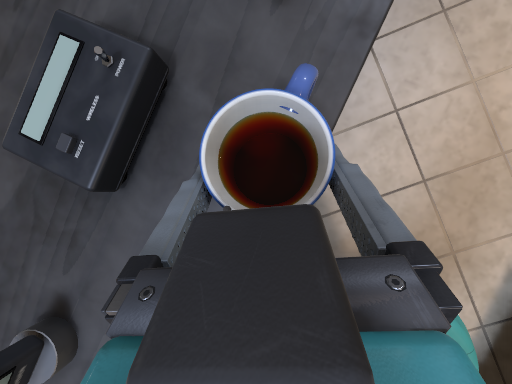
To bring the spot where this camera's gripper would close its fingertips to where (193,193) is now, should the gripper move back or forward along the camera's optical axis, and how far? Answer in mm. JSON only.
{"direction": "back", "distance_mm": 44}

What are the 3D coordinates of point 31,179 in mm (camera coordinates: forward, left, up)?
(255, 270, 15)

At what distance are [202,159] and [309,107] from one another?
6.9 centimetres

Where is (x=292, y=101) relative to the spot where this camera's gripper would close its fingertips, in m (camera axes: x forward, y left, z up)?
(-0.041, -0.013, 0.027)

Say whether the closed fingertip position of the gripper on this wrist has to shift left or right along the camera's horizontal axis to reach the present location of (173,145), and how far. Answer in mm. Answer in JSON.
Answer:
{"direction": "left", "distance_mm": 101}

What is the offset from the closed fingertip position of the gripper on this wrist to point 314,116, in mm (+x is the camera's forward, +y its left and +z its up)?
(-44, -25, 17)

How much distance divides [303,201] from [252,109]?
70 millimetres

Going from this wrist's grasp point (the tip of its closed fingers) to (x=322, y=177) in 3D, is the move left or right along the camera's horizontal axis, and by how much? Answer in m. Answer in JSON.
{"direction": "right", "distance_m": 0.030}

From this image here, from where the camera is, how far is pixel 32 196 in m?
0.255

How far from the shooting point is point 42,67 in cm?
20.4

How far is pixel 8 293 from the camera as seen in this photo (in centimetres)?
25.8

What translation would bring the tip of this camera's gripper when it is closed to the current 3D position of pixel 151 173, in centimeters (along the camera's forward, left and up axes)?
(7.4, 12.7, -0.5)

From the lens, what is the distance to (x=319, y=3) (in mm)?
223

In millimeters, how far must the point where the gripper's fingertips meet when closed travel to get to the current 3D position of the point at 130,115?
143

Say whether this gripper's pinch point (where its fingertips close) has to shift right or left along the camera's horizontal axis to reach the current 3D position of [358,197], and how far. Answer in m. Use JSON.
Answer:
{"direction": "right", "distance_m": 0.039}

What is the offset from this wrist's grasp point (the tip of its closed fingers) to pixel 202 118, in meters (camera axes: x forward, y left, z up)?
(0.069, 0.068, 0.055)

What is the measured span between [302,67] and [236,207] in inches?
3.86

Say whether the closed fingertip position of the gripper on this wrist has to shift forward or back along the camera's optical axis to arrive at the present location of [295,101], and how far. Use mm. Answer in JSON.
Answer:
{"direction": "back", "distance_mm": 43}

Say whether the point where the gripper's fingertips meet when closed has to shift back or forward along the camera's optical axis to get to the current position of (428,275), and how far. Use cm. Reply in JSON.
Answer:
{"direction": "back", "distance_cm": 10.1}

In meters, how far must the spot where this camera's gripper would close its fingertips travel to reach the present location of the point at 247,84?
0.112
